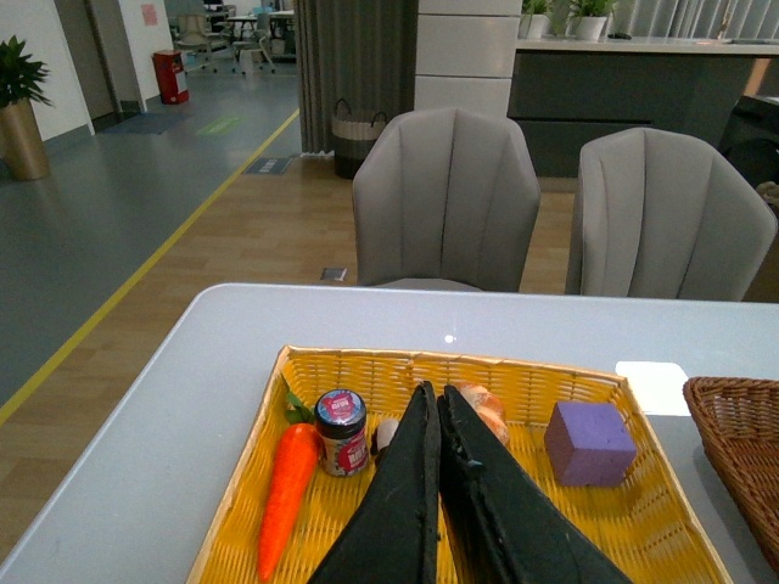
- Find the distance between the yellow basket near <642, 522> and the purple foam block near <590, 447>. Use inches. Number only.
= 3.1
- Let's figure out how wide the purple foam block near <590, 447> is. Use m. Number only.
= 0.084
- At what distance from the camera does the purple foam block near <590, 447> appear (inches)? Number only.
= 17.2
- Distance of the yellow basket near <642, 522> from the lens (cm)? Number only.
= 42.8
